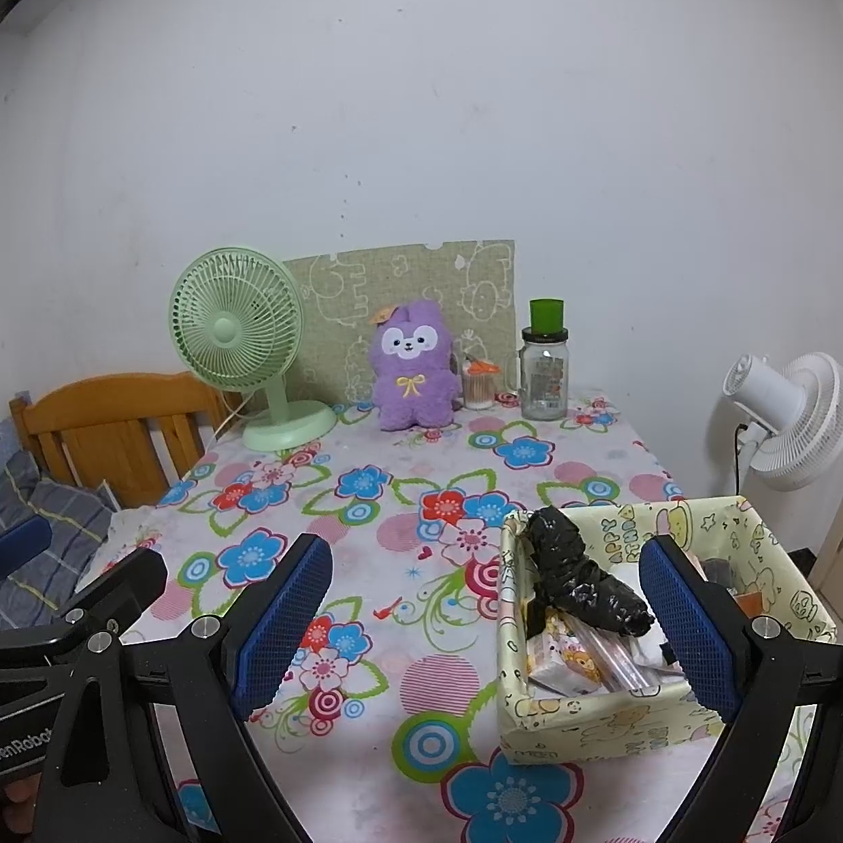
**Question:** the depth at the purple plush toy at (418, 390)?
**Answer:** The purple plush toy at (418, 390) sits about 63.7 cm away.

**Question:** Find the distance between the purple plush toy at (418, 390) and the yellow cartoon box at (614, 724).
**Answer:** It's about 54.5 cm.

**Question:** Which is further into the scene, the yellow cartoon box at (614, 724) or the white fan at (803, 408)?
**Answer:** The white fan is more distant.

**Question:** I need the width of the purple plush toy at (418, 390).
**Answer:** The purple plush toy at (418, 390): about 12.2 cm.

